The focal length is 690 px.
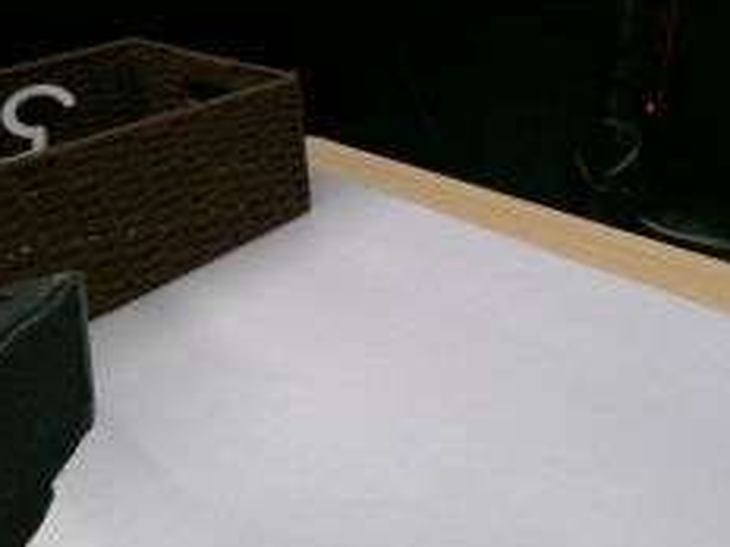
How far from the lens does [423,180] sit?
68.9 centimetres

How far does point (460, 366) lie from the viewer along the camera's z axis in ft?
1.36

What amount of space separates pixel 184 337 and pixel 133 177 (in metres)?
0.12

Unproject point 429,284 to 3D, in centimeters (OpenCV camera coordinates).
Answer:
(4.6, 0.7, 49.1)

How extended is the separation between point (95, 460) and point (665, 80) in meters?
1.74

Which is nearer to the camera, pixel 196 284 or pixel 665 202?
pixel 196 284

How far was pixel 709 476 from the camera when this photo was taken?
333 millimetres

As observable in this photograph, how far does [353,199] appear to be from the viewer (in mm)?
614

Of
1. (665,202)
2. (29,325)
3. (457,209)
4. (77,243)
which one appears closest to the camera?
(29,325)

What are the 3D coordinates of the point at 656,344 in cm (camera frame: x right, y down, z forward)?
(17.5, 4.2, 41.8)

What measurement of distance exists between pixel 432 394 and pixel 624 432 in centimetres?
10.3

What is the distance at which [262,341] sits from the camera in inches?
17.58

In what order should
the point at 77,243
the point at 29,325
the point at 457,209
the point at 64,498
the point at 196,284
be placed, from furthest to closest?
the point at 457,209 > the point at 196,284 > the point at 77,243 > the point at 64,498 > the point at 29,325

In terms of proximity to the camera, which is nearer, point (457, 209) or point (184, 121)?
point (184, 121)

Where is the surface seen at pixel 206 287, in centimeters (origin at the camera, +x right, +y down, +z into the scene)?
(-11.8, 1.0, 50.6)

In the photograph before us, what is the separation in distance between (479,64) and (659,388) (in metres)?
1.37

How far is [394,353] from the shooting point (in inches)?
16.83

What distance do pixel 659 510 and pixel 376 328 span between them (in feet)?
0.65

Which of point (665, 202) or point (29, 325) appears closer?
point (29, 325)

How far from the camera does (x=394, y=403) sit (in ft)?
1.28

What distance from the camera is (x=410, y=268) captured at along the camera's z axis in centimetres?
50.9

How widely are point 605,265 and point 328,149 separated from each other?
36.0cm

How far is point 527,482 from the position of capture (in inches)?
13.28
